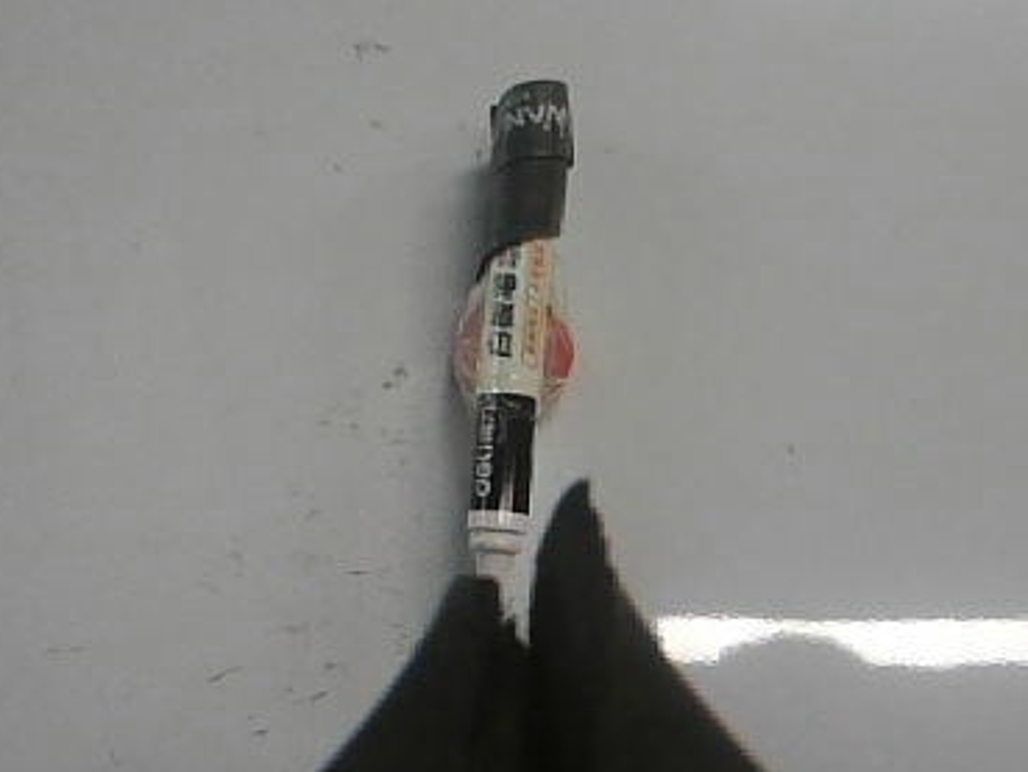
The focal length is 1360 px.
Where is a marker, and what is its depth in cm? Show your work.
Pixel: (533, 140)
Endpoints: (514, 561), (521, 85)
Span in pixels = sqrt((521 - 514)^2 + (561 - 85)^2) = 476 px
Physical span: about 11.7 cm
Depth = focal length * physical span / span in pixels = 1360 * 11.7 / 476 = 33.4 cm
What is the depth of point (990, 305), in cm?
35.4
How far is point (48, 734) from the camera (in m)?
0.33
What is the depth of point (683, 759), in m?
0.09
